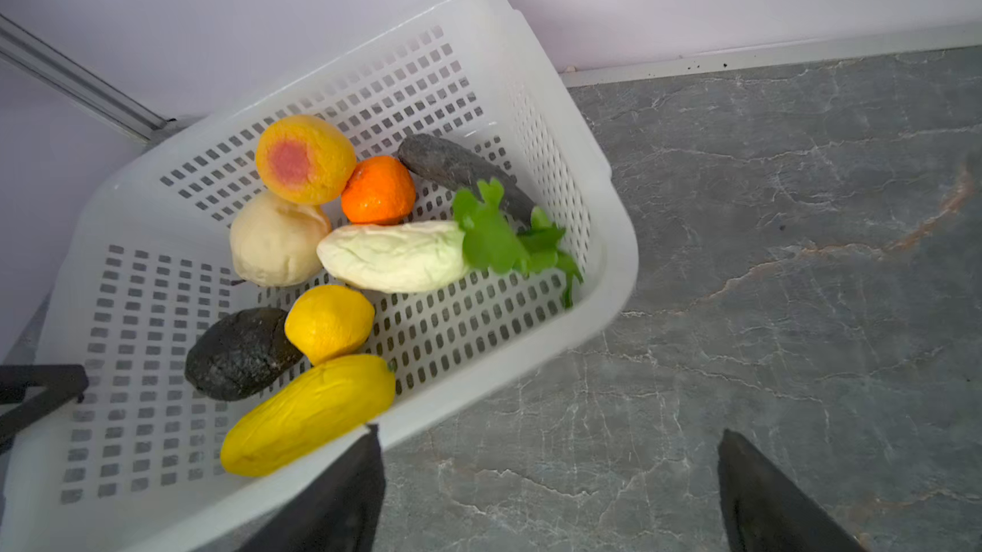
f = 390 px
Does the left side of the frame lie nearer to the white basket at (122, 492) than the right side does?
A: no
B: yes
B
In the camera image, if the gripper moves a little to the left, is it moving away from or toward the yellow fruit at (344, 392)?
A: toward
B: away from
A
